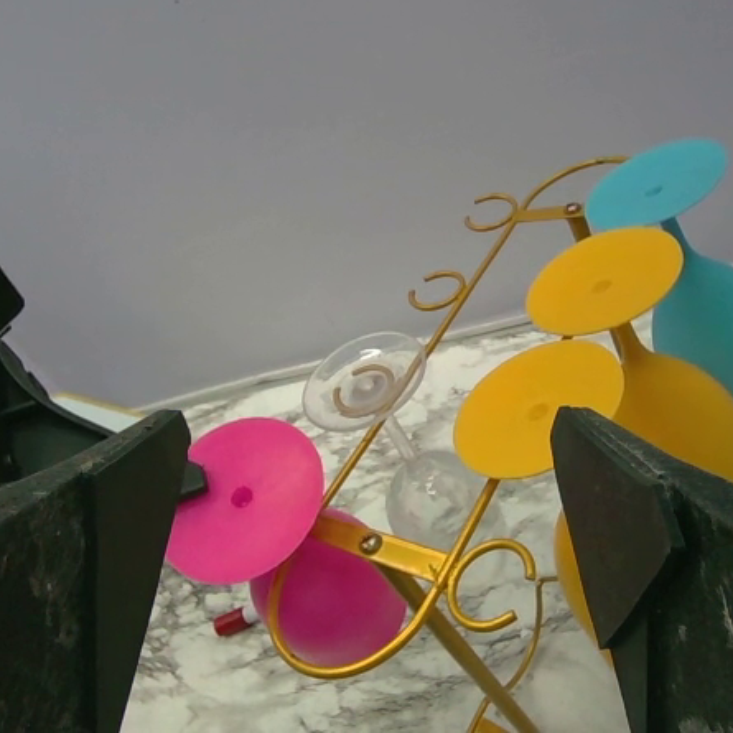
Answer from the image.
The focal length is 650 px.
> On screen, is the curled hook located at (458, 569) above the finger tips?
No.
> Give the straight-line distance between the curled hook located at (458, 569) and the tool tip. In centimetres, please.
About 10.7 centimetres.
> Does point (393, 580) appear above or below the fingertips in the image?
Below.
